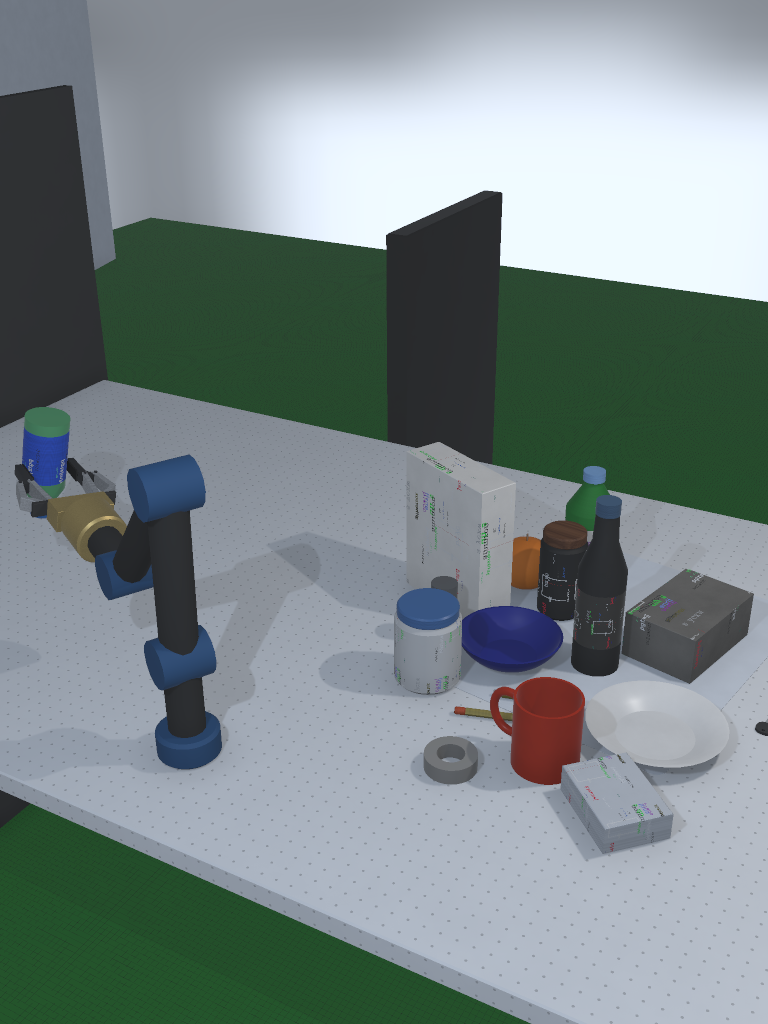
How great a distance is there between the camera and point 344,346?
16.754 ft

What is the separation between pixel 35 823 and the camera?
2.44 m

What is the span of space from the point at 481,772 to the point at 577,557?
354 millimetres

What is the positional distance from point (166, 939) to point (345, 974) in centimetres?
34.3

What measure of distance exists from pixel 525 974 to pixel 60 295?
64.40 inches

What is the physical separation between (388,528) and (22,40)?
4.47 metres

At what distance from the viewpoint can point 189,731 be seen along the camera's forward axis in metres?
1.30

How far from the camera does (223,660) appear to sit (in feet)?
4.93

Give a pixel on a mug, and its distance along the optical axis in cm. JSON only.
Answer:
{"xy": [541, 735], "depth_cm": 125.7}

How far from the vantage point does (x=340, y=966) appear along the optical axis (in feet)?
6.92

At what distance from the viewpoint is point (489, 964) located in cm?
106.7

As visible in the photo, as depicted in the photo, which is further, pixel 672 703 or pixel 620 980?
pixel 672 703

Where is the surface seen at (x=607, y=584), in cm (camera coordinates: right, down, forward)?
(26.7, 8.7, 140.4)

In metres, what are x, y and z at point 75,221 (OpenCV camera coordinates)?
(-0.590, -0.555, 2.242)

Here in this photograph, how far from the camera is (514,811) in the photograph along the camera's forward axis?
124.8 centimetres

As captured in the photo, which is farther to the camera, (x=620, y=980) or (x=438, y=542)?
(x=438, y=542)

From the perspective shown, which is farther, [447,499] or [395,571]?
[395,571]

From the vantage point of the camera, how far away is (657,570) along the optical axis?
169.9 cm
